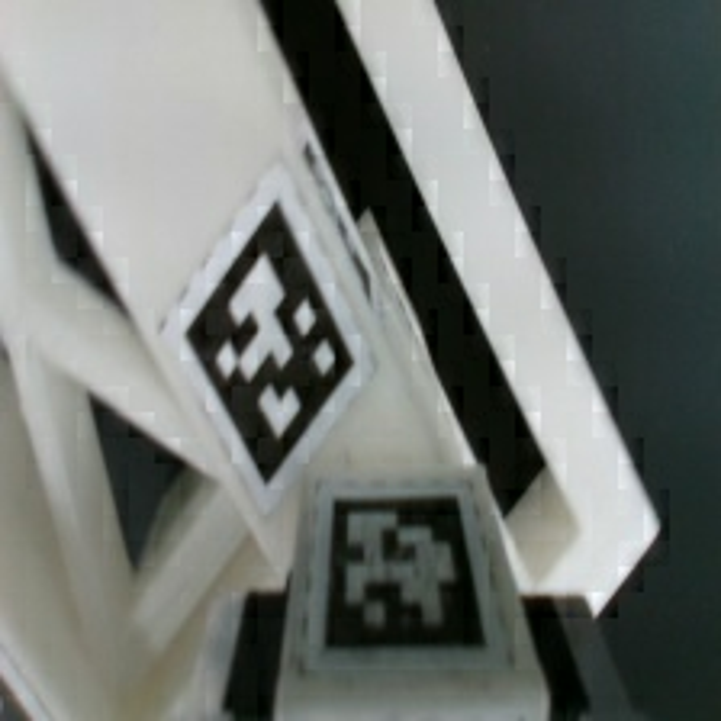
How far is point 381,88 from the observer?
0.14 meters

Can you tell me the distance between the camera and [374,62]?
0.465 feet

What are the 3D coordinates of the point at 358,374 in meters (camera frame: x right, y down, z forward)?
(-0.001, 0.002, 0.086)

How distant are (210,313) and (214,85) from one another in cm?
2.0

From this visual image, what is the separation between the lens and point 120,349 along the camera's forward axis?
0.312 ft

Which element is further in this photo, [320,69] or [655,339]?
[655,339]

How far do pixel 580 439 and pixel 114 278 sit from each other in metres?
0.14

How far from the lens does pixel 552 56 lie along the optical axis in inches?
6.88

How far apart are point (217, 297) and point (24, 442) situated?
56 millimetres

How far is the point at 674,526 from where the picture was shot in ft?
0.69

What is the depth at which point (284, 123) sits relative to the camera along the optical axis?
78 mm

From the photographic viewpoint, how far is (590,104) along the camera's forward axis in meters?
0.18

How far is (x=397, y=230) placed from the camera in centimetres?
18.2

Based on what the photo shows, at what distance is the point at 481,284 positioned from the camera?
155 millimetres

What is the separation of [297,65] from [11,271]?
100mm

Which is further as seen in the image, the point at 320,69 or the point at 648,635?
the point at 648,635

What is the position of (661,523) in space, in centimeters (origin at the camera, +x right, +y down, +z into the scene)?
(12.2, 3.9, 21.1)

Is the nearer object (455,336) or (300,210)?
(300,210)

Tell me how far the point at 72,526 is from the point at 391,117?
0.10m

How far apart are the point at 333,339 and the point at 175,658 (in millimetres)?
50

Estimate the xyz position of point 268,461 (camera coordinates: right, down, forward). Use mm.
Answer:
(-17, 10, 88)

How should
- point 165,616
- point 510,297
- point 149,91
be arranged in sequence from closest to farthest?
point 149,91 < point 165,616 < point 510,297

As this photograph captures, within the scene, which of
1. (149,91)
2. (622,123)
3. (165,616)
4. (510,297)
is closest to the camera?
(149,91)
